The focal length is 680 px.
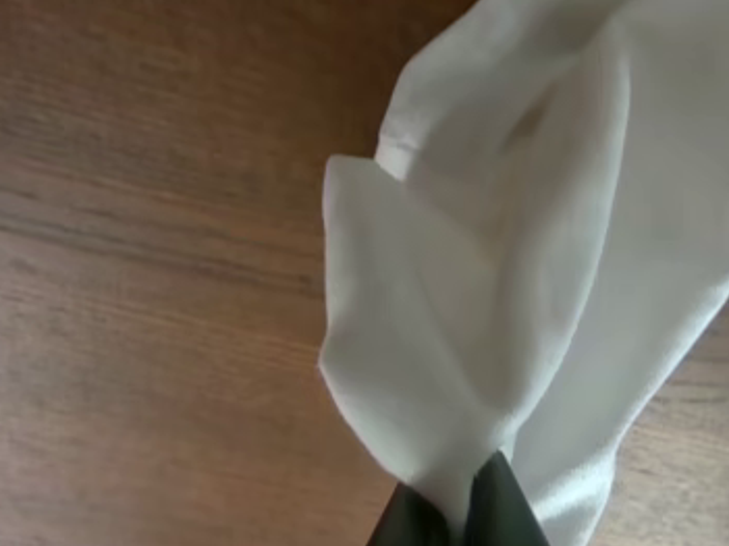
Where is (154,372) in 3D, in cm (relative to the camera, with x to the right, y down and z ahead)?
(-6.3, 3.0, 21.8)

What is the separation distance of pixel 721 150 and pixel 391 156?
0.302 ft

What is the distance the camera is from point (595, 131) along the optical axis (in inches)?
6.82

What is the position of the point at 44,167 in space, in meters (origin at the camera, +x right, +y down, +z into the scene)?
(-0.086, -0.029, 0.197)

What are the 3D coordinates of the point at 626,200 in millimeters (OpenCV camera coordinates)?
(73, -20, 181)

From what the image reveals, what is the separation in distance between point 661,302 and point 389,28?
11.0 cm

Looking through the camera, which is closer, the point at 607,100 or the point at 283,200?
the point at 607,100

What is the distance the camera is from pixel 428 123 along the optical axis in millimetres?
182

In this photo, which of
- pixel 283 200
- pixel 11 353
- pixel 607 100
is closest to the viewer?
pixel 607 100

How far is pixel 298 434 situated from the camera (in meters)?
0.22

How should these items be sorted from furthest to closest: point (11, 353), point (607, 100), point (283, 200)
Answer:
point (11, 353)
point (283, 200)
point (607, 100)

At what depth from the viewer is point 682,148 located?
176mm

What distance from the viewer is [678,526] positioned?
0.23 metres

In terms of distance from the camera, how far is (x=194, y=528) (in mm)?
240

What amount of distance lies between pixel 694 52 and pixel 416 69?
0.248 feet

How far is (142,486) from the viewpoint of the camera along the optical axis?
0.769ft

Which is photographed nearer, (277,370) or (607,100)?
(607,100)

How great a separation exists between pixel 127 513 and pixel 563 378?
15.0 cm

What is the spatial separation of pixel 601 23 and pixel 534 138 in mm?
35

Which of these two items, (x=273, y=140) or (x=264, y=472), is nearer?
(x=273, y=140)

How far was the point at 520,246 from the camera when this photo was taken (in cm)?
18.0

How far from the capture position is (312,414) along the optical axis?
0.724 feet

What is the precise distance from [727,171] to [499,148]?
0.213ft
